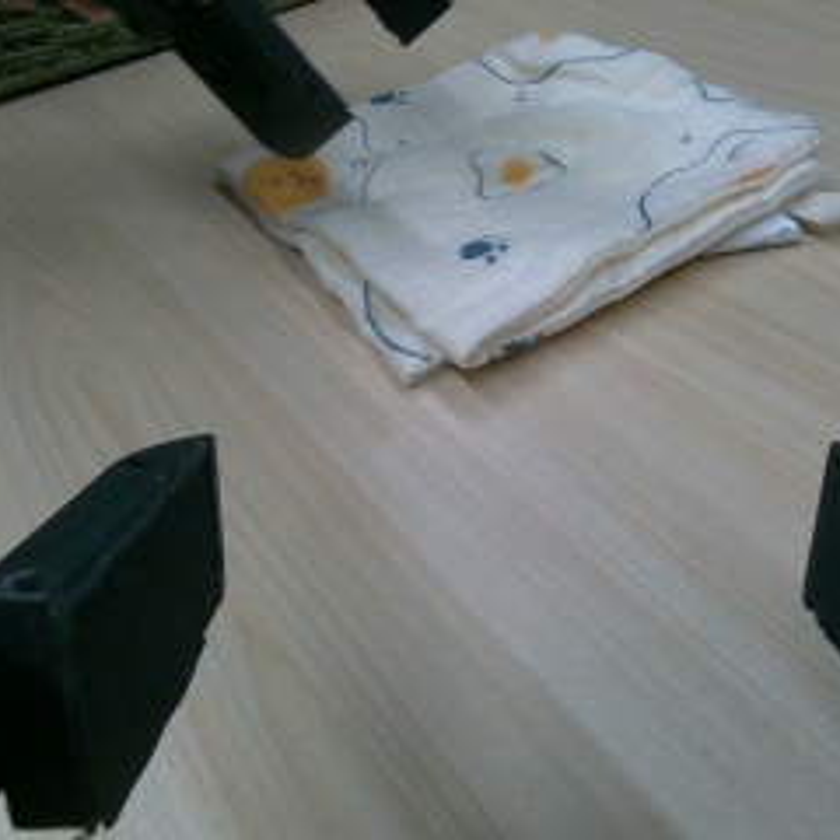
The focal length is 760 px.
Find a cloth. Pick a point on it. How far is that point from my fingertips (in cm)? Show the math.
Where the fingertips would meet: pixel (499, 463), depth ≈ 11.2 cm
Cloth: pixel (530, 180), depth ≈ 24.9 cm
Forward = object depth - fingertip depth = 24.9 - 11.2 = 13.7 cm
Right of the fingertips ≈ 2.1 cm
Down from the fingertips ≈ -8.5 cm
Distance = √(forward² + right² + down²) = √(13.7² + 2.1² + (-8.5)²) = 16.3 cm
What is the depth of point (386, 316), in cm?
21.6
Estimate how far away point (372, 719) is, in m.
0.147
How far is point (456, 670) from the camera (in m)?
0.152
